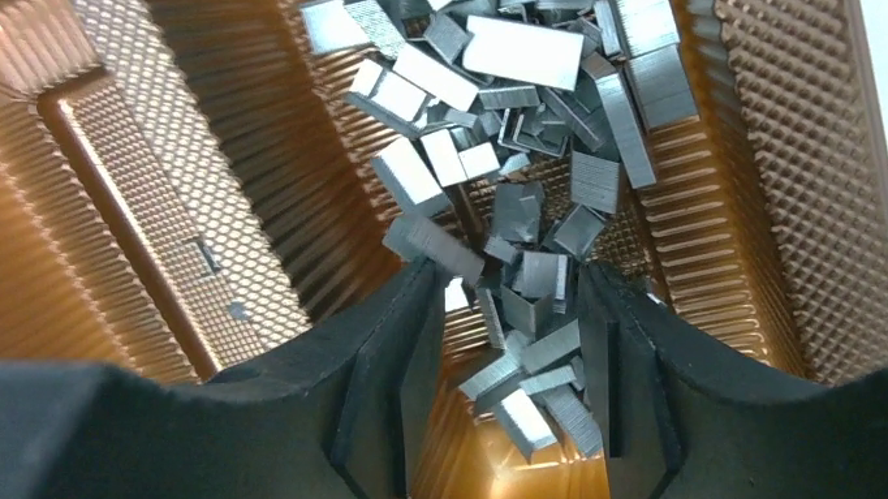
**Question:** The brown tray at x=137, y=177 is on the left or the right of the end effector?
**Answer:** Left

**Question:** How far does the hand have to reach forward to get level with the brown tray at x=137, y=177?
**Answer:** About 1.3 inches

